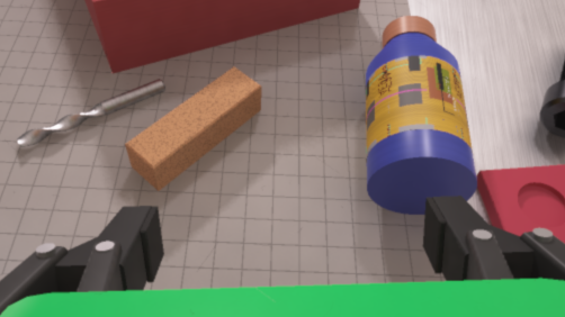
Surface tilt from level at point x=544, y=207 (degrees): 0
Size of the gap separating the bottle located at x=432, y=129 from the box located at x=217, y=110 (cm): 5.5
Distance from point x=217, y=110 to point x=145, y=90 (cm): 5.0
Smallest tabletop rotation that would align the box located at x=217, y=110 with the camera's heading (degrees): 37
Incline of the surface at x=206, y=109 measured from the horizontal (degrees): 0
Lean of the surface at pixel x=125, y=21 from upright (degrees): 0
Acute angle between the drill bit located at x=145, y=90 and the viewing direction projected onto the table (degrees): 52
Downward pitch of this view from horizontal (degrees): 55
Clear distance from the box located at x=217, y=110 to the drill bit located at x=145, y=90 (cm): 2.6
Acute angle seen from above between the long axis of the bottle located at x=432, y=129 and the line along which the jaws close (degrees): 84
